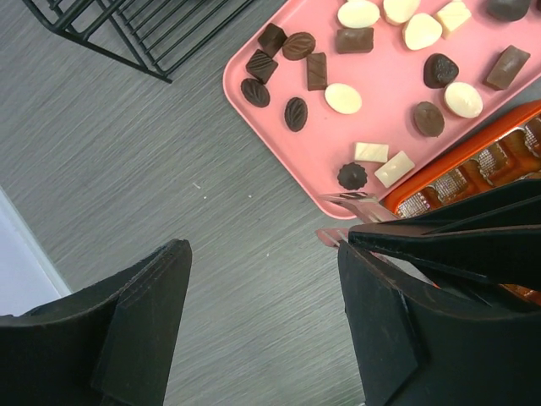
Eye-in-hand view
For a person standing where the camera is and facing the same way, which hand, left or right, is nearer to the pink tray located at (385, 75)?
right
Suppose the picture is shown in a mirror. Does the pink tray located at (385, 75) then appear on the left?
yes
